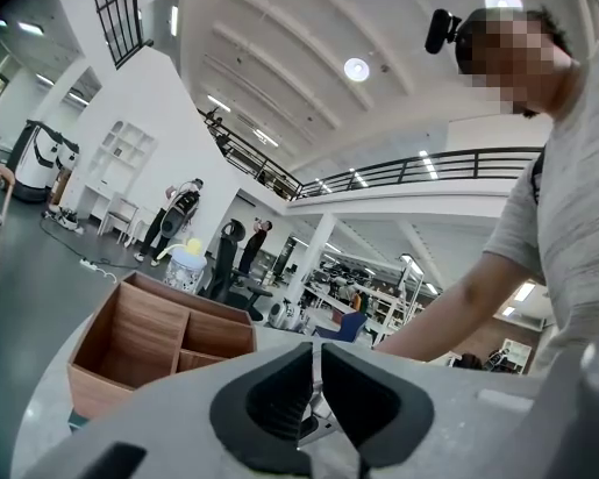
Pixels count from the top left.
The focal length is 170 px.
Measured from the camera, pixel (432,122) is 2.74 m away.
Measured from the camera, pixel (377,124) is 3.83 m away.
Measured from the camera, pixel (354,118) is 4.83 m away.
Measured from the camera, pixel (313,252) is 3.62 m away.
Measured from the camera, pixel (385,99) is 3.88 m away.
